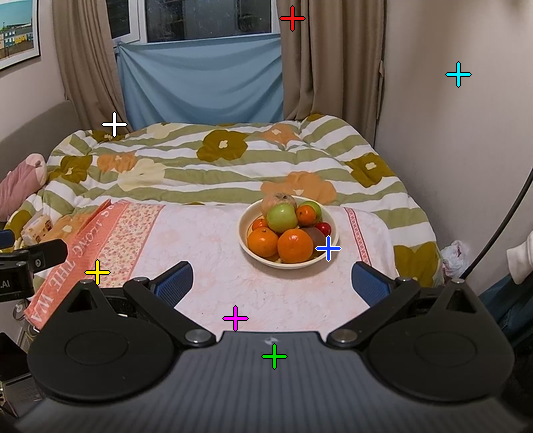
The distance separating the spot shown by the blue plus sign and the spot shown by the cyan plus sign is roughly 90 centimetres.
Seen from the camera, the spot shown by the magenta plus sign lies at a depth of 36 centimetres.
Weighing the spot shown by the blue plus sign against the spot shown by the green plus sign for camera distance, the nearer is the spot shown by the green plus sign.
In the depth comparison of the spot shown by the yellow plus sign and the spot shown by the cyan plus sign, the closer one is the spot shown by the yellow plus sign.
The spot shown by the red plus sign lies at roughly 105 centimetres from the camera.
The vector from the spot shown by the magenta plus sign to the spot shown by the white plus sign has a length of 167 centimetres.
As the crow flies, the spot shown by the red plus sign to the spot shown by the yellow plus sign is 140 centimetres.
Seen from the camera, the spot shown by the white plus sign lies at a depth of 143 centimetres.
